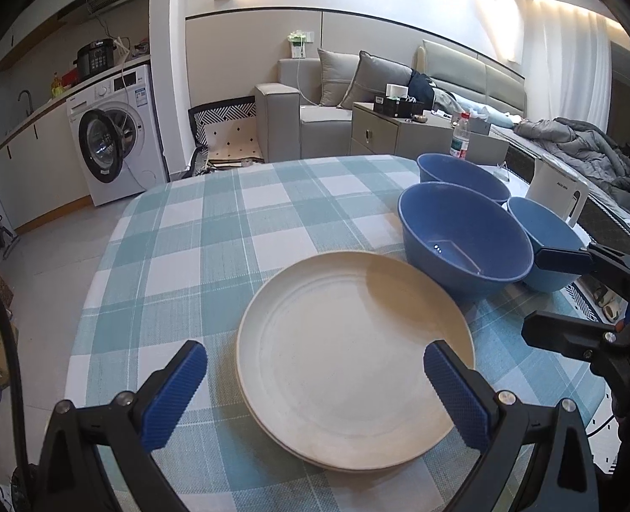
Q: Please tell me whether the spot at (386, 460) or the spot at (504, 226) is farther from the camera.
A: the spot at (504, 226)
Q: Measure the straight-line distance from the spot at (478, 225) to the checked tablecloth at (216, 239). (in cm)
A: about 36.2 cm
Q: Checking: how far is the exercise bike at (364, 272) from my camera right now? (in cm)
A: not in the image
